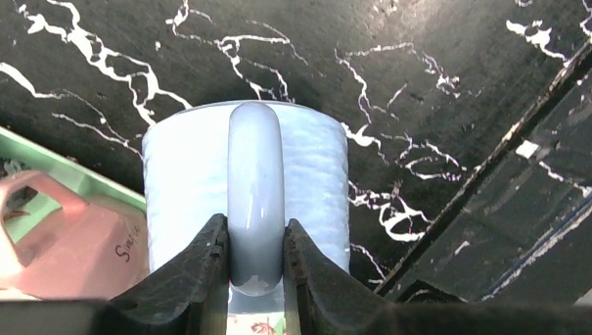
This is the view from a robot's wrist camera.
Question: What depth would a depth sensor at the camera report for the point at x=517, y=187?
Answer: Looks like 0.284m.

Question: Does the gap between the lens and the point at x=517, y=225 exceed 0.39m?
Answer: No.

Question: What depth does the camera see the point at x=49, y=154 at?
Answer: 0.243m or so.

Question: Work out whether the point at x=586, y=298 or the point at x=553, y=1 is the more distant one.
Answer: That's the point at x=586, y=298.

Question: What's the depth of the point at x=89, y=36 in this frame?
Answer: Roughly 0.234m from the viewpoint.

